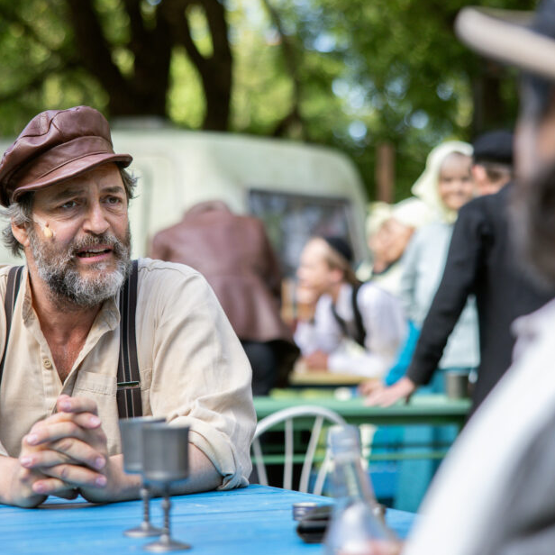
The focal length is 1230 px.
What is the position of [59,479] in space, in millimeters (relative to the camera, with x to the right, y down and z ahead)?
(-429, 399, 2424)

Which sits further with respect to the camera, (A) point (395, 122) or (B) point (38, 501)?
(A) point (395, 122)

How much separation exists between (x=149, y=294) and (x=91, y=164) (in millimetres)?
343

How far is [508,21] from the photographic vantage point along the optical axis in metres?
1.41

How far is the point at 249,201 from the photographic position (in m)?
10.5

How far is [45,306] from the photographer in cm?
305

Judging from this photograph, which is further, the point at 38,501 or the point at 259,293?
the point at 259,293

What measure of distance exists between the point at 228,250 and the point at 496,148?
1963mm

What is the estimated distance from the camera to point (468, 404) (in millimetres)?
5470

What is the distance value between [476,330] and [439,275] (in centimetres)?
58

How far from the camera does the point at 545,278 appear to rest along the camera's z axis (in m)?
1.38

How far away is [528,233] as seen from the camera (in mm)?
1334

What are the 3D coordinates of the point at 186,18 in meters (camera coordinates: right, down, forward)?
(-0.95, -2.71, 12.85)

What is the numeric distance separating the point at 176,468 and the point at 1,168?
1.28m

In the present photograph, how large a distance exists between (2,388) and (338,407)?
2497 millimetres

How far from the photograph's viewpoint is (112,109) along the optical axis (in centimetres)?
1307

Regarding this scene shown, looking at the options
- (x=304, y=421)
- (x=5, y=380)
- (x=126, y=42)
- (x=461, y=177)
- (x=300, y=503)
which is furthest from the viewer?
(x=126, y=42)

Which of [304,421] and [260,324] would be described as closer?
[304,421]

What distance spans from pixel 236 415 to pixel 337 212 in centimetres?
862

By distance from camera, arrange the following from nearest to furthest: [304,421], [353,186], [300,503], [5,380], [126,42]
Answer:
[300,503]
[5,380]
[304,421]
[353,186]
[126,42]

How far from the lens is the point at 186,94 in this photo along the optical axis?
23.1m

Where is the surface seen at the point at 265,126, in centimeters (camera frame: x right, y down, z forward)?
(-18, -224, 1819)

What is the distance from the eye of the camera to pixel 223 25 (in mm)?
12825
